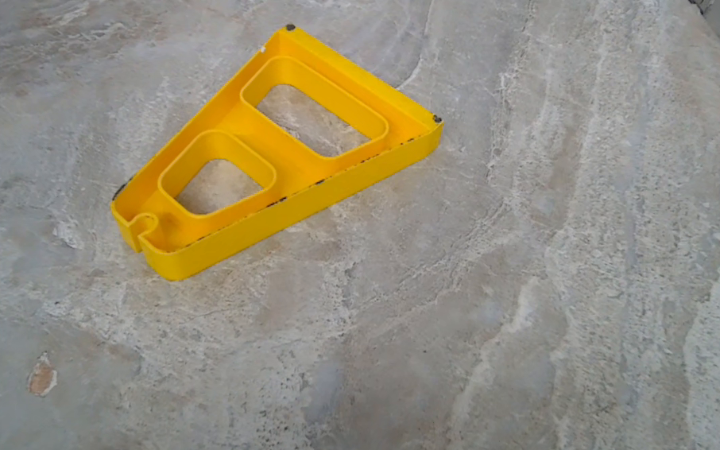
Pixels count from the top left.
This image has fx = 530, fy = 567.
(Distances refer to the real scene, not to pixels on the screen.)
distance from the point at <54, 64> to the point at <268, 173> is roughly 13.3 cm
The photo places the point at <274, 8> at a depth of 31.0 cm.
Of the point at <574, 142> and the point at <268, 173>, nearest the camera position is the point at <268, 173>.
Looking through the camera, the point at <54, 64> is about 26.9 cm away.
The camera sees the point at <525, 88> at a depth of 28.6 cm.
